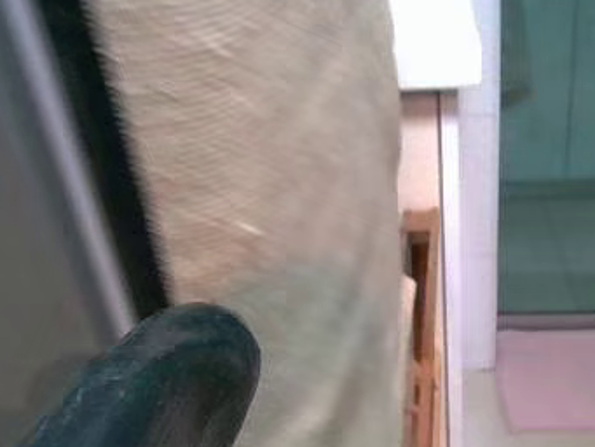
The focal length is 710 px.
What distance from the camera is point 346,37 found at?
282 millimetres

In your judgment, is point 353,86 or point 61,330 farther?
point 353,86

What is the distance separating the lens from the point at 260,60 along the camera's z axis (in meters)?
0.180

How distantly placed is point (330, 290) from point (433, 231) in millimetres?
493

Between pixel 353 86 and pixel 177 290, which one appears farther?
pixel 353 86

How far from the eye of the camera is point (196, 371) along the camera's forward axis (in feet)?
0.273

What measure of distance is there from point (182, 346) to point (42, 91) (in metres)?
0.068

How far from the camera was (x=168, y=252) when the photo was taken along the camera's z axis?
150mm

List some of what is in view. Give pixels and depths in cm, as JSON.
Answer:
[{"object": "cloth", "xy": [260, 206], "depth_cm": 17.9}]

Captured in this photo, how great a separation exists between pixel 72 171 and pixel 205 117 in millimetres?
30

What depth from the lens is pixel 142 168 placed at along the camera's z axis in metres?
0.141

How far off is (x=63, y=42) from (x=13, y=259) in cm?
4.3

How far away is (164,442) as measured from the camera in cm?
7.3

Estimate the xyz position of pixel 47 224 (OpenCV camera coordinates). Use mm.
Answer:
(-47, 1, 144)

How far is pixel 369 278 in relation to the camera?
316 millimetres

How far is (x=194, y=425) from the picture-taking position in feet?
0.268

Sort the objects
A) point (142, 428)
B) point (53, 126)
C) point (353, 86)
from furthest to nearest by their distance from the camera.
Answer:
1. point (353, 86)
2. point (53, 126)
3. point (142, 428)

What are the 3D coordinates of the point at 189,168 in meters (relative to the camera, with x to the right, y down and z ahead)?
(-0.022, -0.011, 0.152)
